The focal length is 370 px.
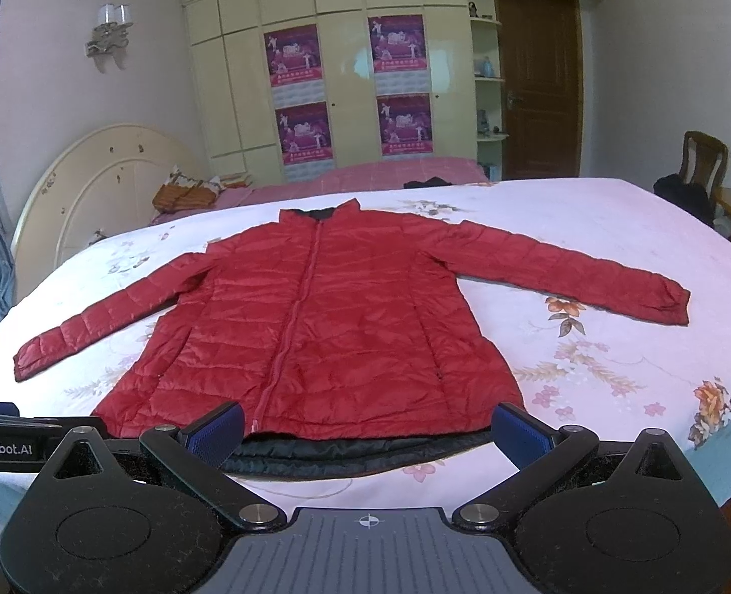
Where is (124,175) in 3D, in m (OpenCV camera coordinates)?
(-1.219, -0.630, 1.571)

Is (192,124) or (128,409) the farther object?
(192,124)

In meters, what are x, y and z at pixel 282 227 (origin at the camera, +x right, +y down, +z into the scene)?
(-0.171, -0.145, 0.763)

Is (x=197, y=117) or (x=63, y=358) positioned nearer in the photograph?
(x=63, y=358)

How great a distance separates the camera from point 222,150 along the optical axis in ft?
8.489

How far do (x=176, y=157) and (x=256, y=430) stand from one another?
7.561 ft

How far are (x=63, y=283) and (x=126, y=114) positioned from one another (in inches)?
53.65

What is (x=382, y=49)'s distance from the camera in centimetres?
222.5

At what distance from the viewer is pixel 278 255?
2.196 ft

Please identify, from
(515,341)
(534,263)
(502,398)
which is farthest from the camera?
(534,263)

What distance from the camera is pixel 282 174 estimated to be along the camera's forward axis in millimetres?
2711

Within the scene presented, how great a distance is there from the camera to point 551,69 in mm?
2556

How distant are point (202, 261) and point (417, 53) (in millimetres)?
2353

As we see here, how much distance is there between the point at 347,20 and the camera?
6.896ft

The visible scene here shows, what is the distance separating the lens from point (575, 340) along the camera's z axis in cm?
41.8

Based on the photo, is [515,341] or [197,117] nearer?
[515,341]

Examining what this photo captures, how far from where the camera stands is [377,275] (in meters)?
0.573

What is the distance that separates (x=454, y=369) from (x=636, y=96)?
9.829ft

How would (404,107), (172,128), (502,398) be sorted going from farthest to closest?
(404,107)
(172,128)
(502,398)

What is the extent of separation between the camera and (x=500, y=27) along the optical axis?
7.852 feet

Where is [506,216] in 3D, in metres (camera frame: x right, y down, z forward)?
(0.300, -0.176, 0.760)

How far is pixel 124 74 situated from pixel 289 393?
2167 mm

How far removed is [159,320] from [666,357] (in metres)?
0.705
